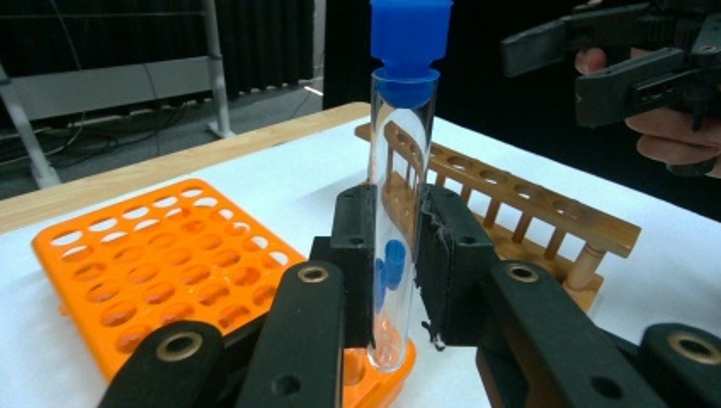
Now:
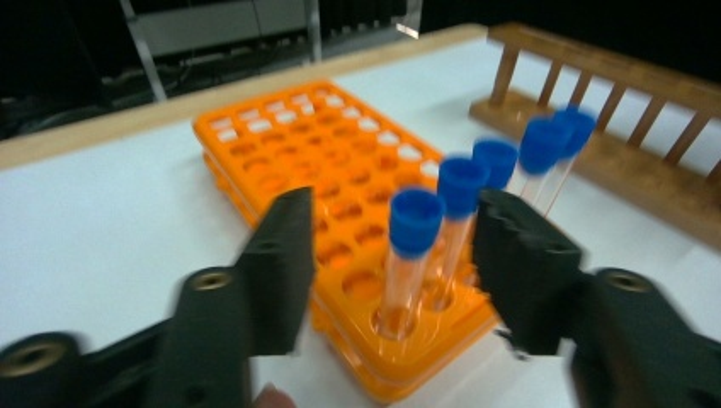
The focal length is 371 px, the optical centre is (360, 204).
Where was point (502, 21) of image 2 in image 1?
hidden
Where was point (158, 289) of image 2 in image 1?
out of view
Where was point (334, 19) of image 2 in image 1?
[241, 83]
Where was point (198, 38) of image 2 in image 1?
[88, 101]
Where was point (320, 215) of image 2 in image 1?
hidden
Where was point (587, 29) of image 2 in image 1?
[465, 99]
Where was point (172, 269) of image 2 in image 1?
out of view
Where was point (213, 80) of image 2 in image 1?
[108, 144]
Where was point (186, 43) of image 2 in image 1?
[73, 107]
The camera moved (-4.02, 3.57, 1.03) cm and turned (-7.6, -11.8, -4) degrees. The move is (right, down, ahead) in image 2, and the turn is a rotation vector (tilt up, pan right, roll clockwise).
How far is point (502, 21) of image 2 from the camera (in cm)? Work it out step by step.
Same point in image 1: hidden, so can't triangulate
Depth by eye ≈ 128.2 cm
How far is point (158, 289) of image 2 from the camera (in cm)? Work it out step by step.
Same point in image 1: out of view, so can't triangulate
Depth by eye ≈ 22.3 cm
